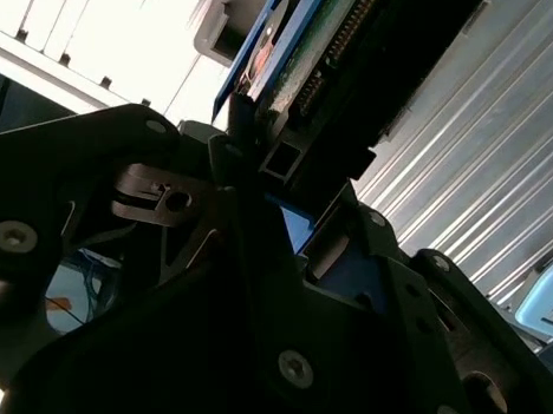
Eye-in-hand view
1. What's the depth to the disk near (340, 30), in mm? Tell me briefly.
The camera is 109mm from the disk near (340, 30).
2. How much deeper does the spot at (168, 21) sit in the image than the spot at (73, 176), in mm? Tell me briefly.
Roughly 298mm.
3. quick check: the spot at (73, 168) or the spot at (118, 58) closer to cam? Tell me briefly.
Closer: the spot at (73, 168)
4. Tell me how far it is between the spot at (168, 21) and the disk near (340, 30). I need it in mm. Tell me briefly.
Around 320mm.
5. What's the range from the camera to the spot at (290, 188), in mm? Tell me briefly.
125mm.
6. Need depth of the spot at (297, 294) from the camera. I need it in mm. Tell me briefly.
About 83mm.
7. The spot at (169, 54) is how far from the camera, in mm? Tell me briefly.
It's about 403mm away.
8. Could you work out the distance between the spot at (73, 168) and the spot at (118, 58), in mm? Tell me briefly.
351mm
